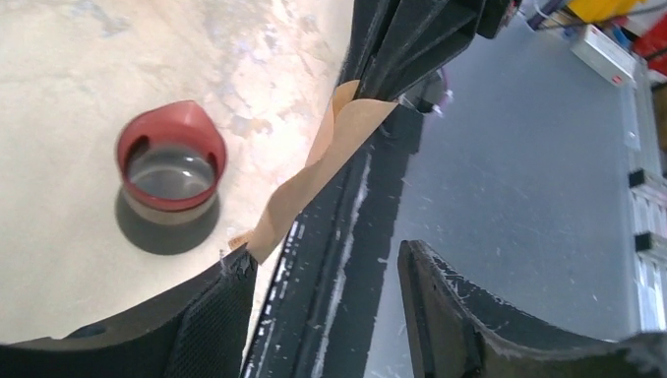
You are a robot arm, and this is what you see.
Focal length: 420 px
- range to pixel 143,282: 38.1 cm
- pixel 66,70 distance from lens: 42.2 cm
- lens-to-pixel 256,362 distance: 38.7 cm
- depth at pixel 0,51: 40.7 cm
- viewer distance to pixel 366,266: 45.1 cm
